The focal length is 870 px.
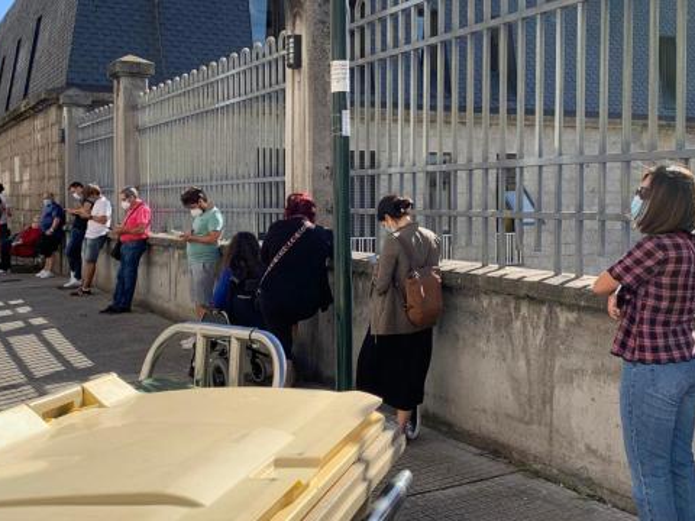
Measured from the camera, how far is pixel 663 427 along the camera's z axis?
10.6 ft

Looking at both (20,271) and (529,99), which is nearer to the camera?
(529,99)

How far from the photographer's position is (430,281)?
17.1 feet

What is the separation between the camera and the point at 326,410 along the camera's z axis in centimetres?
266

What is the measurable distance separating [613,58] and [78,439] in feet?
58.7

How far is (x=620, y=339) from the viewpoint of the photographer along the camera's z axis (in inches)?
134

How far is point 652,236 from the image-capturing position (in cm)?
326

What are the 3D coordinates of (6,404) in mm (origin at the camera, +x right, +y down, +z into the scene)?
(-2561, 1082, 6517)

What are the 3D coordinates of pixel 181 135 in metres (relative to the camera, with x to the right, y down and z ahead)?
(-2.01, -1.52, 10.51)

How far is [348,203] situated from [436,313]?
2.80ft

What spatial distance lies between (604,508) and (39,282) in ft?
41.4

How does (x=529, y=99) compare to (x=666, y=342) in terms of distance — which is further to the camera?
(x=529, y=99)

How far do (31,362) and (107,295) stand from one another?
5.00 metres

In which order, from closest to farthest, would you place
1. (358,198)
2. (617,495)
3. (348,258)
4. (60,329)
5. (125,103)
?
(617,495)
(348,258)
(358,198)
(60,329)
(125,103)

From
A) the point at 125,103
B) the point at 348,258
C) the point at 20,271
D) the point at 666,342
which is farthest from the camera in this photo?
the point at 20,271

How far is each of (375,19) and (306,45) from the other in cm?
96

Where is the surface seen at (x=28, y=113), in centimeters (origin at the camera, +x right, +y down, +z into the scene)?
(-678, -312, 1842)

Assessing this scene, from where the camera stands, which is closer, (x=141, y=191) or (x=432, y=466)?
(x=432, y=466)

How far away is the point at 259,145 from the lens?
8389 mm

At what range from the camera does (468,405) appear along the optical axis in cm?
535

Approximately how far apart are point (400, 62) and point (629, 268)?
330cm

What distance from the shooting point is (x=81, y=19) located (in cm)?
1780

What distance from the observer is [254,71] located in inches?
328
